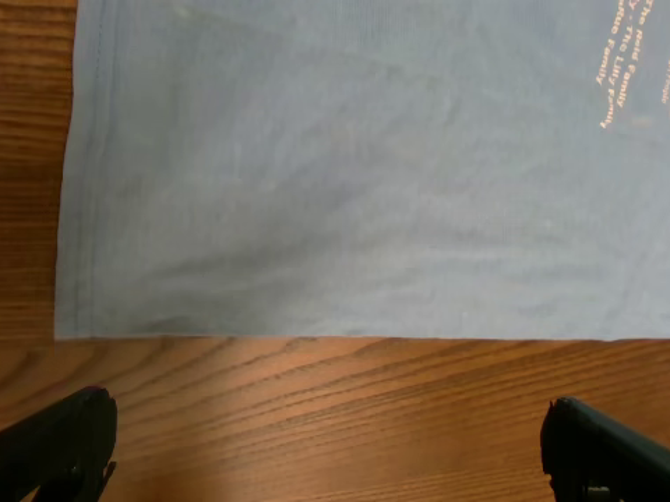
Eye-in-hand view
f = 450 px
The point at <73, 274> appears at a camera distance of 21 cm.
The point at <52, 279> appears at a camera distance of 21 cm.
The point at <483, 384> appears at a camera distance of 29 cm.
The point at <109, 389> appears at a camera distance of 23 cm.
